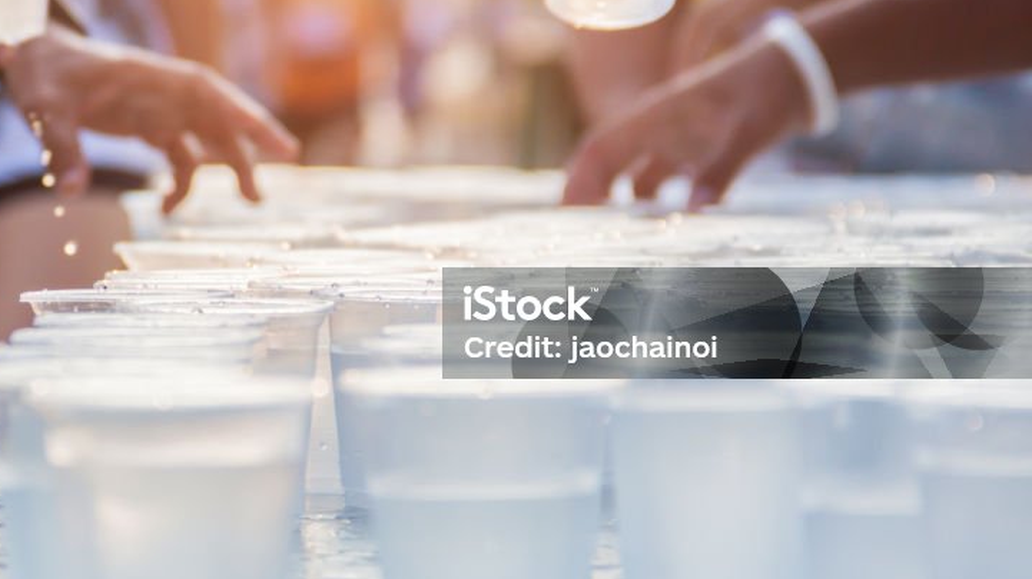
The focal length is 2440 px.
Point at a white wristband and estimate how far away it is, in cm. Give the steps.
Pixel: (806, 69)
Endpoints: (779, 13), (836, 127)
Span in pixels = sqrt((836 - 779)**2 + (127 - 13)**2) = 127 px
True span ~ 6.5 cm
Depth = focal length * true span / span in pixels = 2440 * 6.5 / 127 = 124.9 cm
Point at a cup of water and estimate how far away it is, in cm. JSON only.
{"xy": [484, 515], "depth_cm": 63.3}
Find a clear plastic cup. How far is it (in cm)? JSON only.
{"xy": [35, 491], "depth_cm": 64.6}
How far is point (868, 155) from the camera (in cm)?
159.2
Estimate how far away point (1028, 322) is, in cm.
69.6
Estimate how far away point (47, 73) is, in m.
1.13
